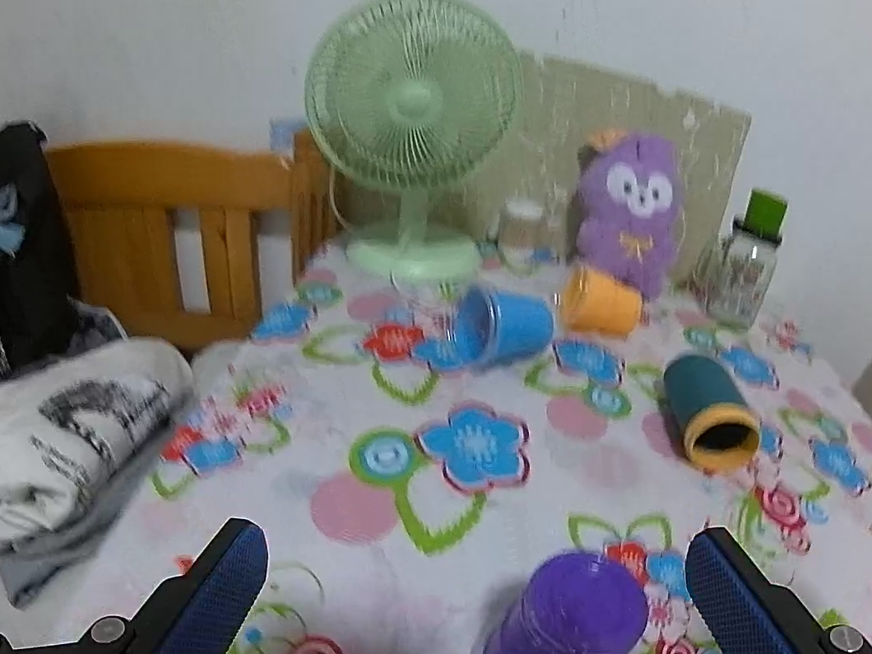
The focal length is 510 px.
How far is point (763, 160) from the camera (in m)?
0.626
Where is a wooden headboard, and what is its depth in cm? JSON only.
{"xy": [173, 233], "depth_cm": 72.3}
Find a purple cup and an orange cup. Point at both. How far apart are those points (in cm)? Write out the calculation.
Purple cup: pixel (563, 636), depth ≈ 17.4 cm
Orange cup: pixel (602, 300), depth ≈ 50.8 cm
Gap across the image ≈ 20.4 cm
Depth gap = 50.8 - 17.4 = 33.4 cm
Distance = sqrt(gap across the image^2 + depth gap^2) = sqrt(20.4^2 + 33.4^2) = 39.1 cm
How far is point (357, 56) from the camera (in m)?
0.410
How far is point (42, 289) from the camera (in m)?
0.607
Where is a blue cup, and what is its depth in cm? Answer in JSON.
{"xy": [506, 327], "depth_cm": 42.5}
